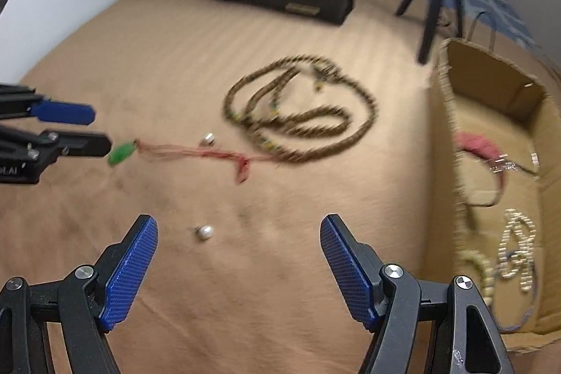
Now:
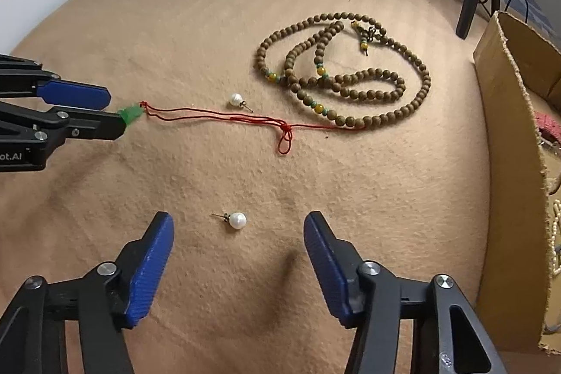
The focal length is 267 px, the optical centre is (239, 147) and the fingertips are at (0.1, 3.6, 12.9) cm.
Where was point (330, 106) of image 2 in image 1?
[282, 142]
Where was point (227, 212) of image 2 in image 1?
[199, 225]
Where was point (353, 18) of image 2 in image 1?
[311, 60]
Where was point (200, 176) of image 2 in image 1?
[179, 198]
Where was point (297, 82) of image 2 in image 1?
[256, 123]
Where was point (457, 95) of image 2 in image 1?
[405, 121]
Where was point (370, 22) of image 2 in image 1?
[327, 62]
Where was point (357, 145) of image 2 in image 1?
[303, 172]
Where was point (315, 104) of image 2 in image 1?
[269, 140]
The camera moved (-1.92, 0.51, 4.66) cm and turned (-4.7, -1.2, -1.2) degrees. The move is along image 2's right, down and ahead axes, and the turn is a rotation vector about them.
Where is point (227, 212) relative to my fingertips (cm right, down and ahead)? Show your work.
Match in image 1: (199, 225)
Lens distortion: too large to triangulate
Estimated depth ≈ 14.0 cm
Right of the camera = (x − centre x) × depth / focal length = (227 − 239) × 14.0 / 267 = -0.6 cm
Down from the camera = (y − centre y) × depth / focal length = (212 − 147) × 14.0 / 267 = 3.4 cm
Offset = (right, down, depth) − fingertips = (-0.6, 3.4, 14.0) − (0.1, 3.6, 12.9) = (-0.7, -0.2, 1.1) cm
Would the fingertips close on that exact spot? maybe
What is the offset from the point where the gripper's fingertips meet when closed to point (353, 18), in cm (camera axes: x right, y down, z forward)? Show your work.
Match in image 1: (311, 60)
Lens distortion: too large to triangulate
Estimated depth ≈ 19.7 cm
Right of the camera ≈ 9.9 cm
Down from the camera ≈ -11.2 cm
Offset = (right, down, depth) − fingertips = (9.9, -11.2, 19.7) − (0.1, 3.6, 12.9) = (9.8, -14.8, 6.8) cm
Would the fingertips close on that exact spot? no
